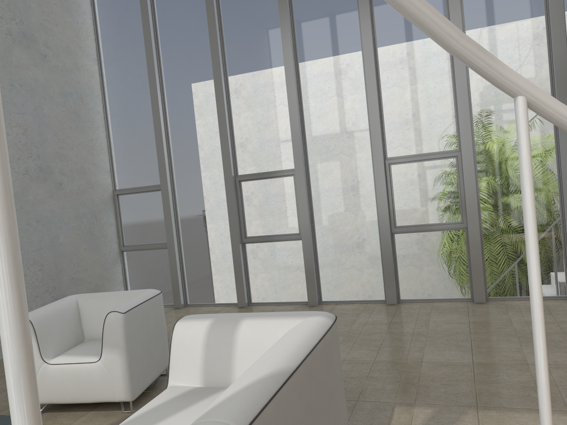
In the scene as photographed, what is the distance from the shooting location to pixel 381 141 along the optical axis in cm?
536

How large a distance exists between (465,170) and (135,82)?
427 centimetres

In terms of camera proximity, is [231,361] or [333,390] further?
[231,361]

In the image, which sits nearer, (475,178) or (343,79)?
(475,178)

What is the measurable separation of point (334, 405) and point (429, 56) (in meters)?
4.08

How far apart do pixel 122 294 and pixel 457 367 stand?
2570 mm

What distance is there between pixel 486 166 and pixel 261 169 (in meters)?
2.53

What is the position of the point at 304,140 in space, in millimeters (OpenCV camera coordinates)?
(243, -845, 5742)

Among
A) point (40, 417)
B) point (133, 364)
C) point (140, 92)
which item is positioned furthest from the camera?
point (140, 92)

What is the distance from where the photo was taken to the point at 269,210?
19.6ft

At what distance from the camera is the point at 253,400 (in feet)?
5.27

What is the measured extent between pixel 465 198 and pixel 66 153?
462cm

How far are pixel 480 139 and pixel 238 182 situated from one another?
279 centimetres

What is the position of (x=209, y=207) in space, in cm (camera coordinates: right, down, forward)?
(-94, -6, 624)

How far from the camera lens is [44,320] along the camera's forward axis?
3462 mm

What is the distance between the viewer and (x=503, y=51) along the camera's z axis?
500 centimetres

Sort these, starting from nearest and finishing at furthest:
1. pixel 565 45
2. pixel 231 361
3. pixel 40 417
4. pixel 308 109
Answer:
pixel 40 417 < pixel 231 361 < pixel 565 45 < pixel 308 109

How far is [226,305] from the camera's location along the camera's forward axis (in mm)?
6235

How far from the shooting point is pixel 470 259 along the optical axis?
17.1 ft

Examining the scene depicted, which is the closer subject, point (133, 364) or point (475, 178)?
point (133, 364)

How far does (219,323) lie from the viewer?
8.86 feet

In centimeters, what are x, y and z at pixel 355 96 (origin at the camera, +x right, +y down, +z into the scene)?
(81, -131, 553)

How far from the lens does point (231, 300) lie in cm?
624
